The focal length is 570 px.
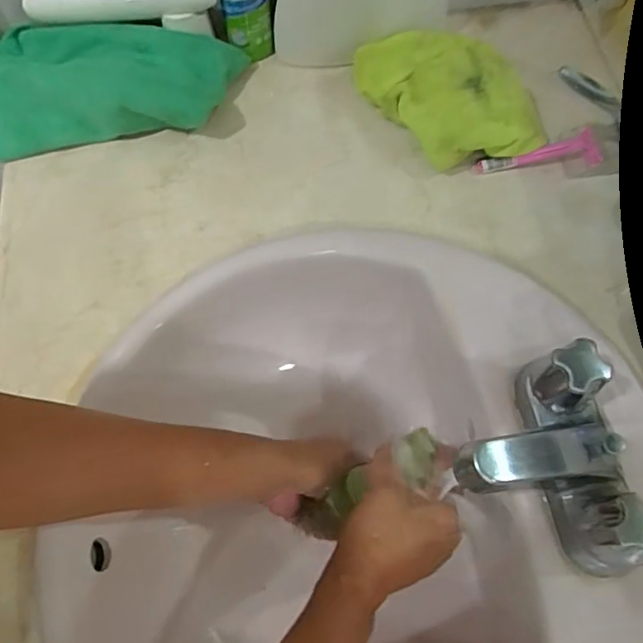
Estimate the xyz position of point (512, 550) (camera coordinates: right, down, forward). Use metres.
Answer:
(0.139, 0.167, 0.418)

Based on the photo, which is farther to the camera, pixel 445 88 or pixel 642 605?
pixel 445 88

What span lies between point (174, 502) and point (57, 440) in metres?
0.095

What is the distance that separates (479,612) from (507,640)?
0.034 m

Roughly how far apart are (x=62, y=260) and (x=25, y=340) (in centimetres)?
8.1

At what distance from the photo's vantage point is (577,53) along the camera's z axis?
611mm

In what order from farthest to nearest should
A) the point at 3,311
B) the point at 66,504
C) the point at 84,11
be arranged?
1. the point at 84,11
2. the point at 3,311
3. the point at 66,504

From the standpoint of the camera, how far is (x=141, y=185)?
54.2 cm

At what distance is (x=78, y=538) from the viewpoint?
0.416 metres

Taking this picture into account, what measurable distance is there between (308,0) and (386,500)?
0.498 meters

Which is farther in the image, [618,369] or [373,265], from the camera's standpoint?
[373,265]

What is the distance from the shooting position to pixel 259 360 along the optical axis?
53.4cm

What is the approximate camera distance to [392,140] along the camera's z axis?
0.564 meters

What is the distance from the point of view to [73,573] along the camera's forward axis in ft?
1.329

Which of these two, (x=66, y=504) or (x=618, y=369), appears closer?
(x=66, y=504)

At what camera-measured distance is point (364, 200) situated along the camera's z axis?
1.748ft

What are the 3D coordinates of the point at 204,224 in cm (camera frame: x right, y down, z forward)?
(-10.8, -9.0, 52.7)

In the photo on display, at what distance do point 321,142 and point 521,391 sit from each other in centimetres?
30.4

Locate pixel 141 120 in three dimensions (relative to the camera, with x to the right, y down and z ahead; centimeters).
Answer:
(-17.4, -19.5, 55.3)

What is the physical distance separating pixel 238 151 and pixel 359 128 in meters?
0.123

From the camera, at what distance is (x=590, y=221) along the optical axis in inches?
20.81

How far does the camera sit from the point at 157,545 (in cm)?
47.3

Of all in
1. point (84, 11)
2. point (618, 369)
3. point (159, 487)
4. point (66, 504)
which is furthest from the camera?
point (84, 11)
